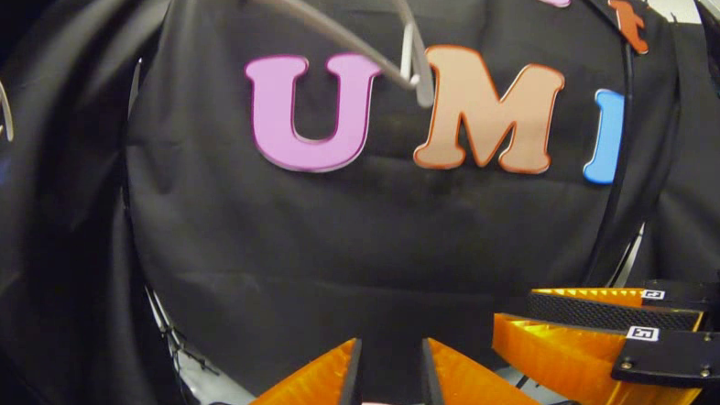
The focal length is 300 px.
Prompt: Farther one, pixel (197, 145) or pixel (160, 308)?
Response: Pixel (160, 308).

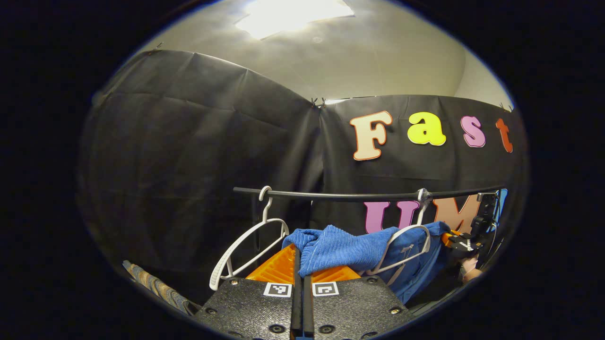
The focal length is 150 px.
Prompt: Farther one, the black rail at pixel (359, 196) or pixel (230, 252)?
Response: The black rail at pixel (359, 196).

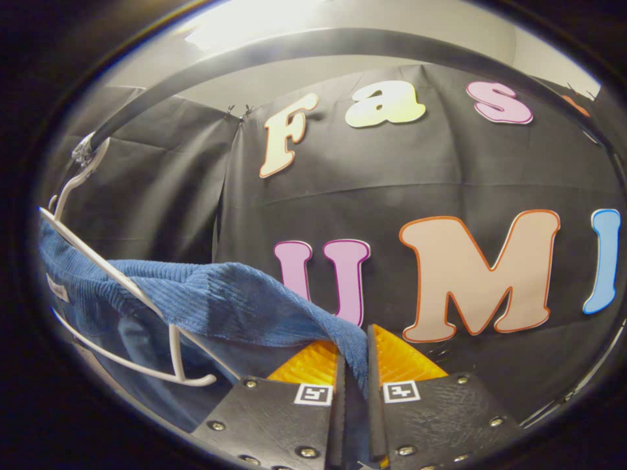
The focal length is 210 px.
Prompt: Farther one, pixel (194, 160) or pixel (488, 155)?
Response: Pixel (194, 160).

